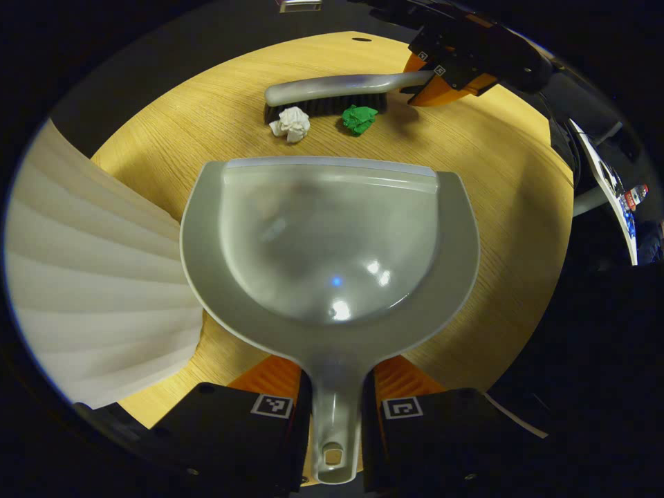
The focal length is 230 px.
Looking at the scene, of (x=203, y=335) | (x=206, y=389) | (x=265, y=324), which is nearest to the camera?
(x=206, y=389)

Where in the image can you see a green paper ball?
(359, 118)

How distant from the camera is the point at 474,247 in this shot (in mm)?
125

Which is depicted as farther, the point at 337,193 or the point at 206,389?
the point at 337,193

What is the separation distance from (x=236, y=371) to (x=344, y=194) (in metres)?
0.203

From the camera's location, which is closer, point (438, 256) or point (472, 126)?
point (438, 256)

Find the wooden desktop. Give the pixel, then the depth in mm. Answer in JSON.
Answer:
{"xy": [501, 207], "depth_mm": 191}

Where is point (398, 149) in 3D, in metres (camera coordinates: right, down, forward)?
(0.070, -0.121, 0.206)

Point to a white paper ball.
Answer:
[291, 124]

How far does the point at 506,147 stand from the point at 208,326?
43.6cm

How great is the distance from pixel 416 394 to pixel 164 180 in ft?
1.064

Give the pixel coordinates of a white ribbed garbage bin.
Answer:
(93, 290)

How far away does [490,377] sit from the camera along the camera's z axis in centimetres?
15.9

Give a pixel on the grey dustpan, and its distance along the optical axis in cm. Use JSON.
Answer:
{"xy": [328, 242], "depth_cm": 15.2}

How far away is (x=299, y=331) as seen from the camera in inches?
5.07

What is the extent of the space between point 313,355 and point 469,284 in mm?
103

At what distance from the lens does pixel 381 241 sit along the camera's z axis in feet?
0.499

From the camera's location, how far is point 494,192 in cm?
19.4

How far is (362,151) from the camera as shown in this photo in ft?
0.675

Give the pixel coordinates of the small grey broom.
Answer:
(335, 93)

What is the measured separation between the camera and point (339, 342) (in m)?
0.119

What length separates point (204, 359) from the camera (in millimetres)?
167

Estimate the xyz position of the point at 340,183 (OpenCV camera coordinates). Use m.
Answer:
(0.006, -0.053, 0.153)
